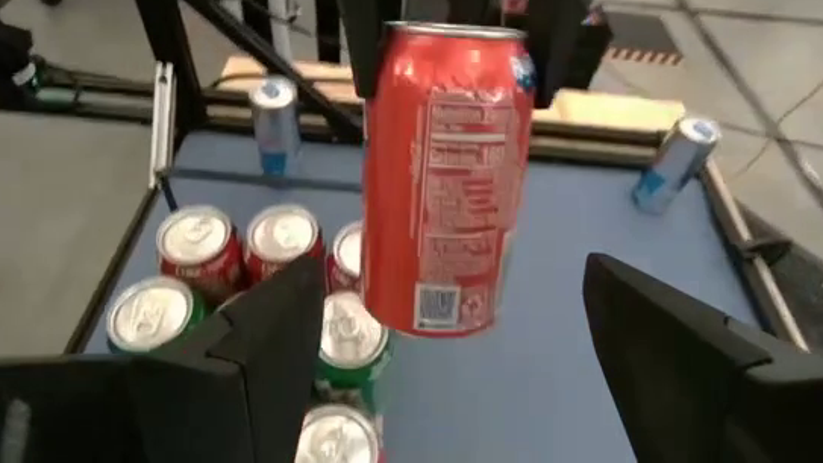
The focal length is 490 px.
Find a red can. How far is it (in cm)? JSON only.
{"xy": [449, 120], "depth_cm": 16.6}
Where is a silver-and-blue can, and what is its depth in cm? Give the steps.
Pixel: (691, 138)
Endpoints: (645, 211), (704, 119)
Apparent size = sqrt((704 - 645)^2 + (211 - 119)^2) = 109 px
Actual size ≈ 13.9 cm
Depth = focal length * actual size / apparent size = 490 * 13.9 / 109 = 62.5 cm
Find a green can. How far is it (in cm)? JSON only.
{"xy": [156, 310], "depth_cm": 33.2}
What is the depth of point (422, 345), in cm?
50.8
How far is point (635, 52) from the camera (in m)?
2.551
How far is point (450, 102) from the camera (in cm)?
16.3
